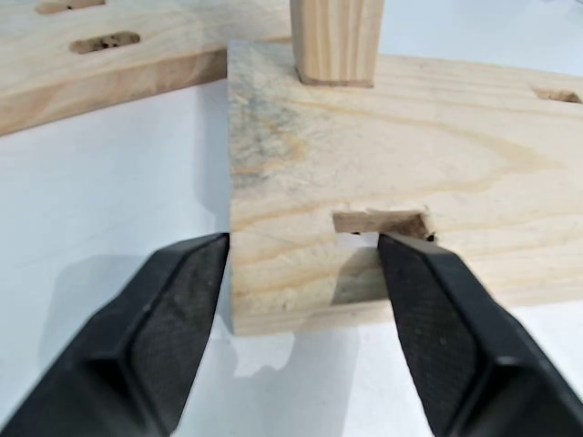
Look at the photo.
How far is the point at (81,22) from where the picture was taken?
about 15.8 cm
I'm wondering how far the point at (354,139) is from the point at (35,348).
about 14.1 cm
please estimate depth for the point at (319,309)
about 8.8 cm
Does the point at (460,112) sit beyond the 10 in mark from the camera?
nope
